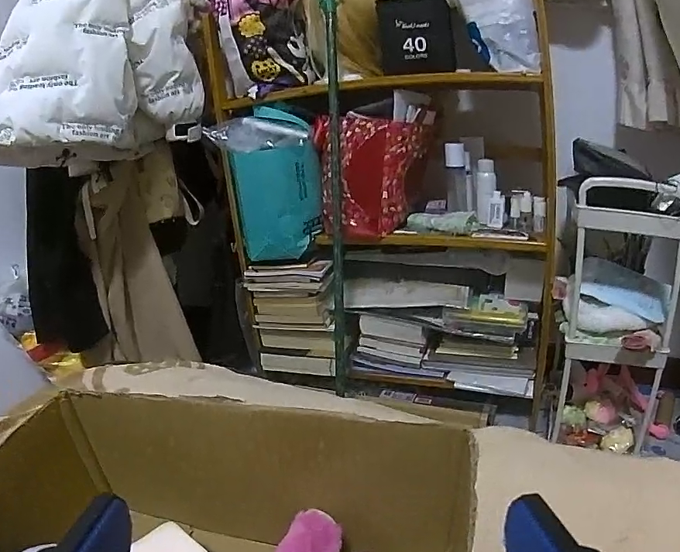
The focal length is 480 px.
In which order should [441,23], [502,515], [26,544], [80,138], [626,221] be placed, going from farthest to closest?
[441,23], [80,138], [626,221], [502,515], [26,544]

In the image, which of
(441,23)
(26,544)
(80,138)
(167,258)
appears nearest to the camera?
(26,544)

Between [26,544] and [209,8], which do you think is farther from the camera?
[209,8]

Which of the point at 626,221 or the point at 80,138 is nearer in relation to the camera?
the point at 626,221

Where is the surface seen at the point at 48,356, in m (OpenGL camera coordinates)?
(-0.736, -0.176, -1.036)

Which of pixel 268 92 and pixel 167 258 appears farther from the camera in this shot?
pixel 167 258

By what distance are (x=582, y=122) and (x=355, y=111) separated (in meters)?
0.542

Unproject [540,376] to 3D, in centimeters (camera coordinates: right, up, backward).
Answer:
(42.9, -19.9, -93.7)

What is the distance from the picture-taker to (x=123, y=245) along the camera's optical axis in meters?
1.053

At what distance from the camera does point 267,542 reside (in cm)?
25.9

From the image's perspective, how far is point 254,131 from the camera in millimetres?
949

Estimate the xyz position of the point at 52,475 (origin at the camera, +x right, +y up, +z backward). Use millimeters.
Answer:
(-179, -116, -237)

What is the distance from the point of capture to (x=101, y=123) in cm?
76.0

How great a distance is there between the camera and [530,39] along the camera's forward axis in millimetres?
763

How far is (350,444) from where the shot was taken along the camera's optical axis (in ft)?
0.720

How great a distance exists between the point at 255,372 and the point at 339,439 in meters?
1.012

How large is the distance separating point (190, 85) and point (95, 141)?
9.72 inches

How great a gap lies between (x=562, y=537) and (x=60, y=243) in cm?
111.3

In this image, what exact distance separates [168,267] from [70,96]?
0.512m

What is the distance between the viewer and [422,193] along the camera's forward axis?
1052 millimetres

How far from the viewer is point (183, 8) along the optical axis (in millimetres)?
888

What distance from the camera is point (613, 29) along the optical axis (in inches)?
34.66

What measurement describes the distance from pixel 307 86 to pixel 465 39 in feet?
1.103
